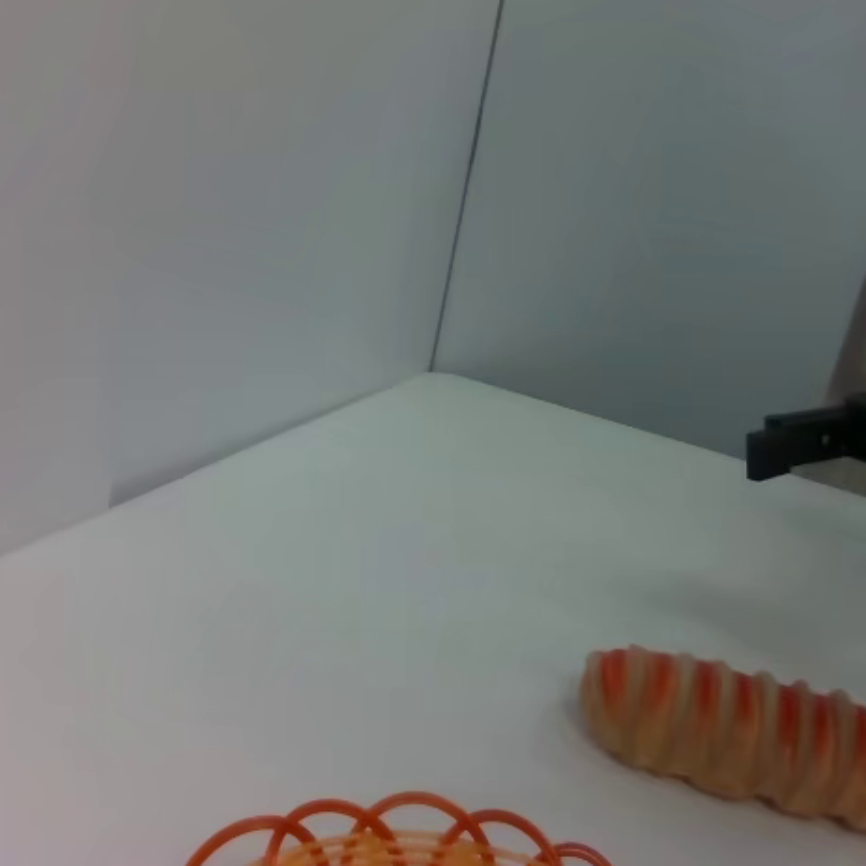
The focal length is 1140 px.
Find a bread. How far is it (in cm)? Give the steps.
Location: (754, 734)
Edge pixels: (742, 800), (772, 675)
Size in pixels = √((772 - 742)² + (800 - 675)²) = 129 px
True size ≈ 5.1 cm
Depth = focal length · true size / size in pixels = 1140 · 5.1 / 129 = 45.1 cm
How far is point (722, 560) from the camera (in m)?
0.662
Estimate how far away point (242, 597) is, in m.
0.534
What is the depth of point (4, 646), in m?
0.469
